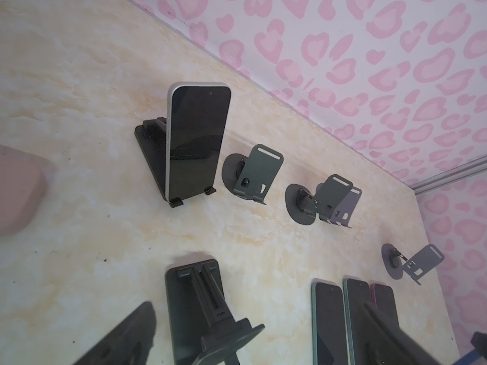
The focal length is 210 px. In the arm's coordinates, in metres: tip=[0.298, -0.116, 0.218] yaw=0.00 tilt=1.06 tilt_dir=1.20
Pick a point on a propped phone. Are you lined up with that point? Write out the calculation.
Propped phone: pixel (196, 139)
Spot straight below the gripper: (156, 314)
Gap right in the picture: about -0.008 m (as if seen from straight overhead; perspective puts the point's pixel right of the landing spot)
Gap up in the picture: about 0.166 m
Picture right, in the arm's axes = (cos(yaw), sin(yaw)) = (cos(0.00), sin(0.00)) = (1.000, 0.000)
Picture up, in the arm's axes = (-sin(yaw), cos(yaw)) = (0.000, 1.000)
Move = gap right * picture right + gap up * picture up = -0.008 * (1.000, 0.000) + 0.166 * (0.000, 1.000) = (-0.008, 0.166) m
Goal = tip + move = (0.298, -0.116) + (-0.008, 0.166) = (0.290, 0.050) m
Length of the move = sqrt((-0.008)^2 + 0.166^2) = 0.166 m
Lined up (within 0.02 m)? 0.166 >= 0.02, so no
